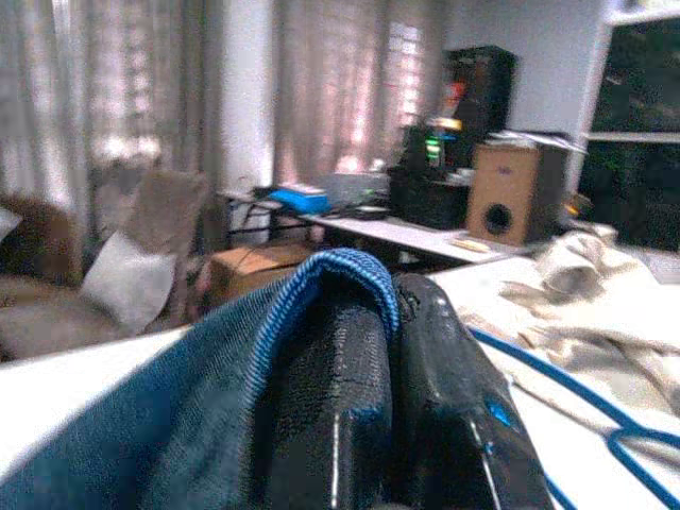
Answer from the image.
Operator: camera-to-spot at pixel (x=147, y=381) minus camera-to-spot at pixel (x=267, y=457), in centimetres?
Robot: 3.5
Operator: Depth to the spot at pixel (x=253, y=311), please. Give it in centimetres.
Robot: 7.6
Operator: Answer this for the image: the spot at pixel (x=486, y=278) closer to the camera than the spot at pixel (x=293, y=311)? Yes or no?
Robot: no
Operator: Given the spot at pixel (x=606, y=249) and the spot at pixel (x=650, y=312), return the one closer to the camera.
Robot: spot at pixel (x=650, y=312)
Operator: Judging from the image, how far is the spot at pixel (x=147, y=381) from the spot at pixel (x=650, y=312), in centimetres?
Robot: 68.0
